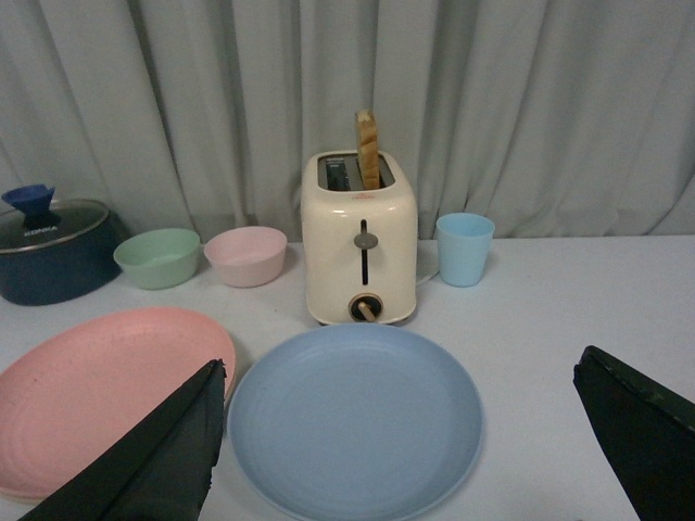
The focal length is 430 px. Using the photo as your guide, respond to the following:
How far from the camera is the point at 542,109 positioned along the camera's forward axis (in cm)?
59.3

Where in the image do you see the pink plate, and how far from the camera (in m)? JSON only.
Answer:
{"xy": [99, 384], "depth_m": 0.448}

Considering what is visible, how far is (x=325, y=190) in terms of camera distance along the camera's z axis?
1.571ft

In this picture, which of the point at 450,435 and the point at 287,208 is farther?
the point at 287,208

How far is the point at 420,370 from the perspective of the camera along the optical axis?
0.454 m

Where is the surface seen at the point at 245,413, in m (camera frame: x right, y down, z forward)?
(-0.095, 0.137, 0.400)

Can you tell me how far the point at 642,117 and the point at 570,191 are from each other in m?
0.132

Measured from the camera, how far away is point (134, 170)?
2.088ft

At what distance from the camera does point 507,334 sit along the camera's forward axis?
1.690 feet

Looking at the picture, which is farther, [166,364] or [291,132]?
[291,132]

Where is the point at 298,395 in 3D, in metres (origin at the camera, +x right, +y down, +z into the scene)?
(-0.050, 0.131, 0.436)

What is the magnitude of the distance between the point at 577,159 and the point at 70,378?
2.326ft

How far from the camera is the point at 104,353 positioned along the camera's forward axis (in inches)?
19.12

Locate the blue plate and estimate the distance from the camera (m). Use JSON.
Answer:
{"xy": [355, 424], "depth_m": 0.402}

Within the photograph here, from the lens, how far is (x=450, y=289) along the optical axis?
1.971 ft

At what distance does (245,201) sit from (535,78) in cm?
45.0

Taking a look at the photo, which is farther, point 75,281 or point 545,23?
point 75,281

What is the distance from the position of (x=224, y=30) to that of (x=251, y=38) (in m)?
0.042

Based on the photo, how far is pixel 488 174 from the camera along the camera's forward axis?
63.7 cm
